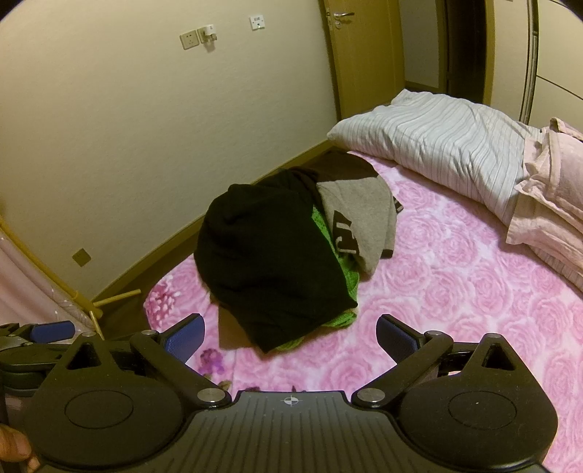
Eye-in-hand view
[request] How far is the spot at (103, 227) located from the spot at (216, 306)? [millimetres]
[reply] Around 1008 mm, point to point.
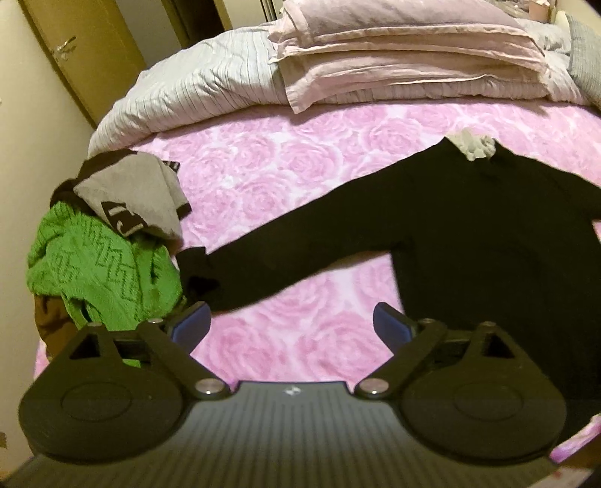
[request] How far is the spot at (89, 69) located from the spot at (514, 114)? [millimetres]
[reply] Around 2032 mm, point to point.
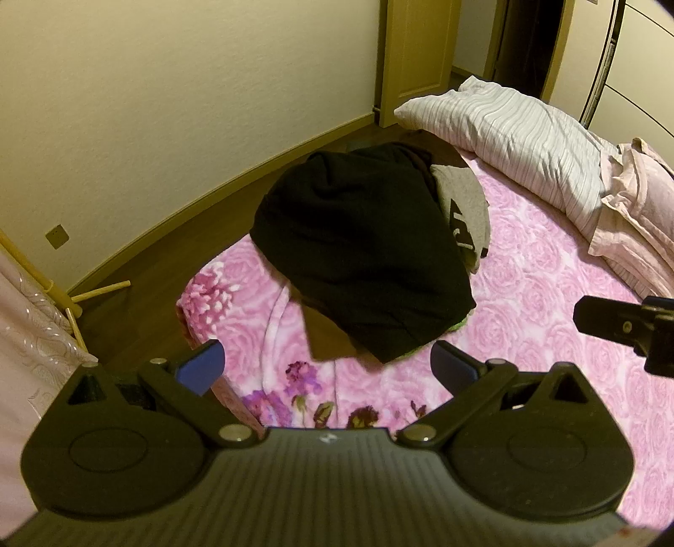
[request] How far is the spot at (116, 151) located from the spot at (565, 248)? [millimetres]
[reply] Around 1453 mm, point to point.
